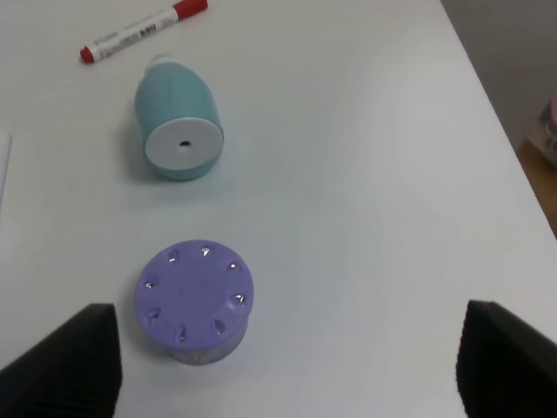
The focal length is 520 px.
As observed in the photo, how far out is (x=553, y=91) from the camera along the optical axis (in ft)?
3.463

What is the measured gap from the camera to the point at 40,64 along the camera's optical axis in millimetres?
521

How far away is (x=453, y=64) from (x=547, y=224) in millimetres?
192

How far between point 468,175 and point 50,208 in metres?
0.353

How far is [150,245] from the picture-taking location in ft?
1.368

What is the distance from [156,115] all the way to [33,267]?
0.497 ft

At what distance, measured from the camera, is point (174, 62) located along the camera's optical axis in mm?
420

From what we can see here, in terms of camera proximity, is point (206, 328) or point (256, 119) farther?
point (256, 119)

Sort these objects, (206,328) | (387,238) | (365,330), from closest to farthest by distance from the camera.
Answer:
(206,328)
(365,330)
(387,238)

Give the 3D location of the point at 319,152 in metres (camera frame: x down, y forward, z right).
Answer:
(-0.053, 0.469, 0.039)

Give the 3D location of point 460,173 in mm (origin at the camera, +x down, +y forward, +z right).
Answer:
(-34, 458, 160)

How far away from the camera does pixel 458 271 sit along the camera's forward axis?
408 mm

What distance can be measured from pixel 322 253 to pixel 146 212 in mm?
148

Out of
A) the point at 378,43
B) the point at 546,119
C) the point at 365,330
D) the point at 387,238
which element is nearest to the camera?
the point at 365,330

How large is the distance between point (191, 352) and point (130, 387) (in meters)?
0.064

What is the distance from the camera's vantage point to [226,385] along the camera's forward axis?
360 millimetres

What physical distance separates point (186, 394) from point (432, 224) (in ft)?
0.763

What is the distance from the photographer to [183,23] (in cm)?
55.8

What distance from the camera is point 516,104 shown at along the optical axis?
1.052m

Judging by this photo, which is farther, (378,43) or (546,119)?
(546,119)

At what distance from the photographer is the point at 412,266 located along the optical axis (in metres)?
0.410

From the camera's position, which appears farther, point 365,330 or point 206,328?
point 365,330

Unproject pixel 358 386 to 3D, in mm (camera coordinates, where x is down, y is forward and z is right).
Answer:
(119, 362, 56)
